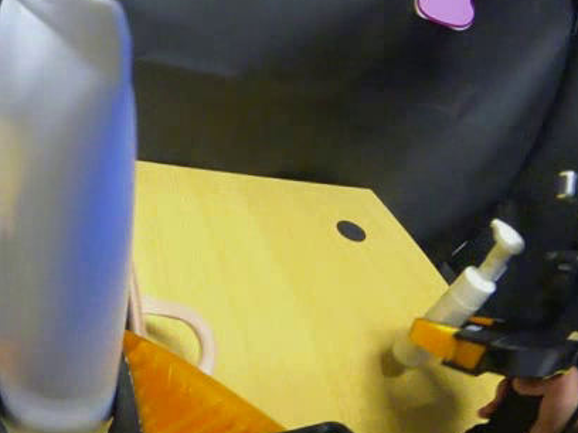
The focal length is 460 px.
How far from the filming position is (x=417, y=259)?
0.70m

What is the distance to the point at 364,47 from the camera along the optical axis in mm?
624

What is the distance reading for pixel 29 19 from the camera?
6.0 cm

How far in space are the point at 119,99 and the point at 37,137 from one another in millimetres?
16

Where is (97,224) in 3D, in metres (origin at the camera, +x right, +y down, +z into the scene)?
(-0.035, 0.002, 0.077)

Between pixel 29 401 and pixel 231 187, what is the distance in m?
0.58

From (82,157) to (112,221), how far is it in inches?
0.63

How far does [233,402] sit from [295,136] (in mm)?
608

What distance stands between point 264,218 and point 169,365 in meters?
0.50

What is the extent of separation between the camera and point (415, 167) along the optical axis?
840 millimetres

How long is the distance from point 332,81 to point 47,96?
620 millimetres

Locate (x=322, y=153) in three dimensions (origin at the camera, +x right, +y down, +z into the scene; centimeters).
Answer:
(5.7, -11.1, 73.2)

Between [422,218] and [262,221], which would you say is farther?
[422,218]

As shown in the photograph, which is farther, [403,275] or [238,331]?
[403,275]

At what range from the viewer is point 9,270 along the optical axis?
7.7cm

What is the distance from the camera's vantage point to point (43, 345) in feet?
0.27

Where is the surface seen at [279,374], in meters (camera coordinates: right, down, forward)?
(0.006, 0.168, 0.415)

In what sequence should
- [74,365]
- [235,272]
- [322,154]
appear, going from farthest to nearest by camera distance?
[322,154] > [235,272] > [74,365]

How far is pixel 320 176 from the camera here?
2.514 ft

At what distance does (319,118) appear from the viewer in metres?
0.68

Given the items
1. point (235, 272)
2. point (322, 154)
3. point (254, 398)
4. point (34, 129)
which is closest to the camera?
point (34, 129)

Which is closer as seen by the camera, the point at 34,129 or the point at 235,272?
the point at 34,129

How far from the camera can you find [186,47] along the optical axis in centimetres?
52.2
